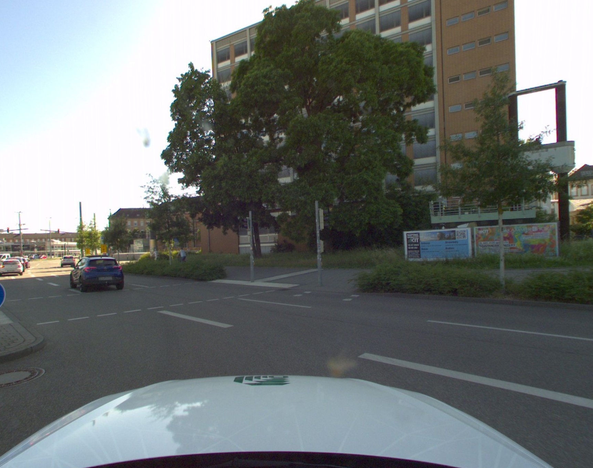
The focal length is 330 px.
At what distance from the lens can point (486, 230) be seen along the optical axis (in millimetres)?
18447

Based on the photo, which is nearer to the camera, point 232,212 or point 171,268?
point 171,268

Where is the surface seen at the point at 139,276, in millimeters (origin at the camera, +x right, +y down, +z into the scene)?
(-11510, 3075, 22915)

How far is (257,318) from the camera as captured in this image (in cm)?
744

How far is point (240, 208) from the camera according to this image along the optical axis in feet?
81.3

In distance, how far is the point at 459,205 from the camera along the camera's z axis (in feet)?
35.9

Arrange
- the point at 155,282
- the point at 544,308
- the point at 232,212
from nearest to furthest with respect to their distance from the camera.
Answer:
1. the point at 544,308
2. the point at 155,282
3. the point at 232,212

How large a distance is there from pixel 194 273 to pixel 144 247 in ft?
189

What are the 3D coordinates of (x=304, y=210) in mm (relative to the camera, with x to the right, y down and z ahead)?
(365, -1507, 21864)

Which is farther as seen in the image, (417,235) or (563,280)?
(417,235)

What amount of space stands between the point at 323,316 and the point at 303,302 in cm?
223

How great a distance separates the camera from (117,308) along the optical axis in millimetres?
9073

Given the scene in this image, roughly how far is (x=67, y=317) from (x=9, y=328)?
4.98 ft

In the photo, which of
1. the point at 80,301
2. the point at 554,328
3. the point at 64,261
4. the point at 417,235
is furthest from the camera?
the point at 64,261

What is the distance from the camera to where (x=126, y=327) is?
6.69 metres

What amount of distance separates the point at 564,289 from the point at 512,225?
10205mm

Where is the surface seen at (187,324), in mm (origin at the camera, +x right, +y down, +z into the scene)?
(-2438, 1964, 7039)

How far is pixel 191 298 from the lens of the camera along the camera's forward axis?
11093 millimetres

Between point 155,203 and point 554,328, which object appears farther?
point 155,203

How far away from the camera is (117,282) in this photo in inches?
537

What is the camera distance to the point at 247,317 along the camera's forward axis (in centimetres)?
766

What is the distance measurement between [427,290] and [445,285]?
718 mm

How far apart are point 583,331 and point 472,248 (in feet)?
42.1
